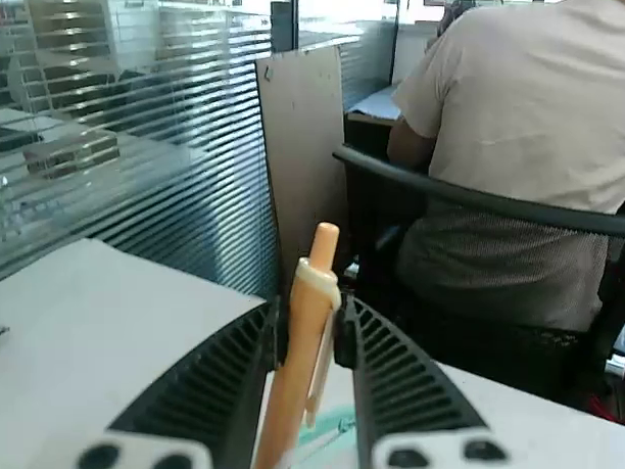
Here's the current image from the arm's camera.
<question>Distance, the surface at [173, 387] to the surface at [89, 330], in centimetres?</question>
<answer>Just about 56.3 cm.</answer>
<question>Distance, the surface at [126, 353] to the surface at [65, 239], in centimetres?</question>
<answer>Just about 33.0 cm.</answer>
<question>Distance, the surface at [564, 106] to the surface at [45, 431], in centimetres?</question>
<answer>Just about 74.6 cm.</answer>
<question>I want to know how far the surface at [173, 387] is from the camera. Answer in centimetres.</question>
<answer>I'd estimate 8.8 cm.</answer>
